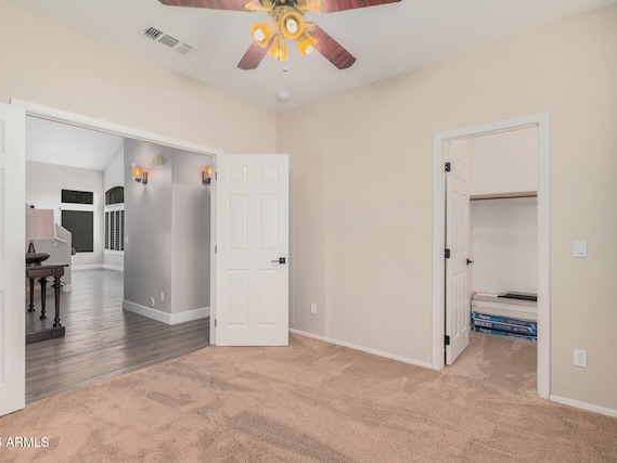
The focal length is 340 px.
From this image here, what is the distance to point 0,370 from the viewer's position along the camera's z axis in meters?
2.36

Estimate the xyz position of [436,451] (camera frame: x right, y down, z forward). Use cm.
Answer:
(75, 128, 195)

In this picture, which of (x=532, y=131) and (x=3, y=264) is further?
(x=532, y=131)

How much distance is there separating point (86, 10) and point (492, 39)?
3152 millimetres

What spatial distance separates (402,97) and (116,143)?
943 cm

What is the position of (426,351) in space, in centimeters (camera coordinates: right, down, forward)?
(112, 114, 317)

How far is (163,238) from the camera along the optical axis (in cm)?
496

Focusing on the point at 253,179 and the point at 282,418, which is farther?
the point at 253,179

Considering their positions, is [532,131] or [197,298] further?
[197,298]

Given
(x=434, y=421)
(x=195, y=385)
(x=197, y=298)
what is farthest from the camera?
(x=197, y=298)

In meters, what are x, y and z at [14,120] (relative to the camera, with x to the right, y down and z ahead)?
(-2.04, -0.77, 2.41)

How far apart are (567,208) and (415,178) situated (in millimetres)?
1234

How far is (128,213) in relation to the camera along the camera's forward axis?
5773mm

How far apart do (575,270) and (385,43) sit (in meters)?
2.32

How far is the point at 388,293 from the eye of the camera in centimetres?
343

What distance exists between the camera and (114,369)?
3.19 m

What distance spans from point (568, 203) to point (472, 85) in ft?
4.17

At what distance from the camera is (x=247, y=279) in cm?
384

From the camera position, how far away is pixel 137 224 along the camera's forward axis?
5534mm

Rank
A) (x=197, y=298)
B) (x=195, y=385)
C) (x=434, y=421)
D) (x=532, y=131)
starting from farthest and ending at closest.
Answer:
(x=197, y=298) > (x=532, y=131) > (x=195, y=385) > (x=434, y=421)

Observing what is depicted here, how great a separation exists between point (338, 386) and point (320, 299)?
1.32 meters

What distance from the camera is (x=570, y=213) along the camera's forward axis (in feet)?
8.05

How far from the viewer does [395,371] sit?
10.1ft
